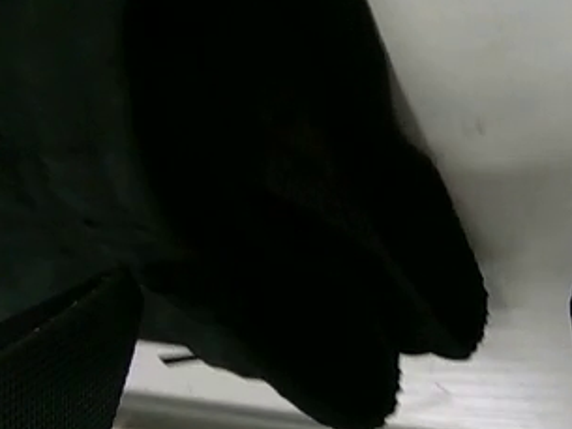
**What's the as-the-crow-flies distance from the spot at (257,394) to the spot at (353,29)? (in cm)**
17.7

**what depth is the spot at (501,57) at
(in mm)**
152

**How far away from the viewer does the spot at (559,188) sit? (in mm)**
161

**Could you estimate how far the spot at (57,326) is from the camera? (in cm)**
11.9

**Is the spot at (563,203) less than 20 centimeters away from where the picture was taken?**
Yes

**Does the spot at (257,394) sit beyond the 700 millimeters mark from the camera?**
No

